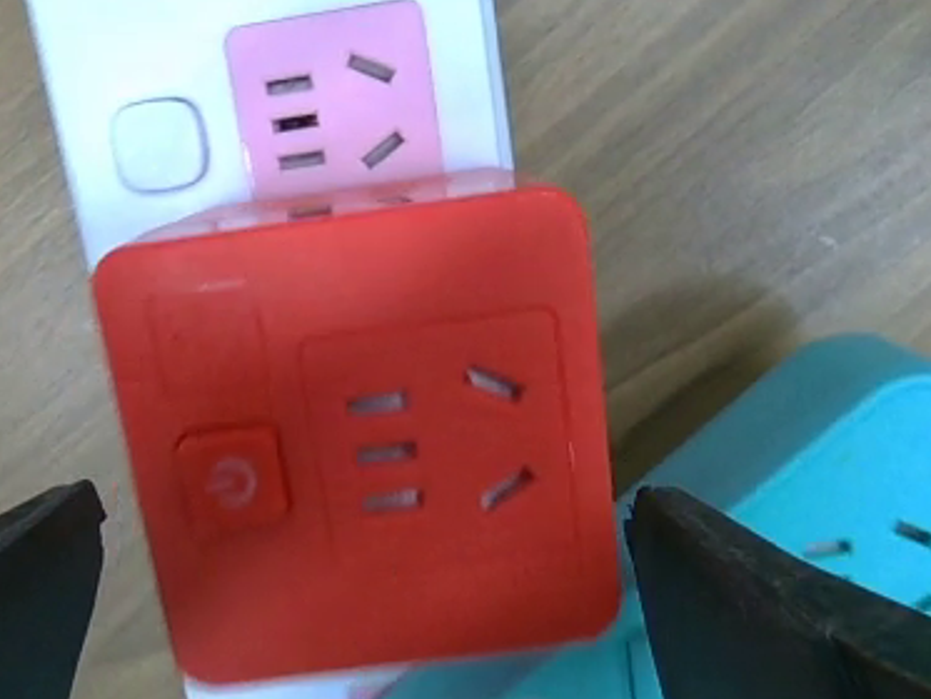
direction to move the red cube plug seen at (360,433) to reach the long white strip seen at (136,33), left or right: left
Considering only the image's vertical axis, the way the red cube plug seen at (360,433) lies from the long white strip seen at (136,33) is down.
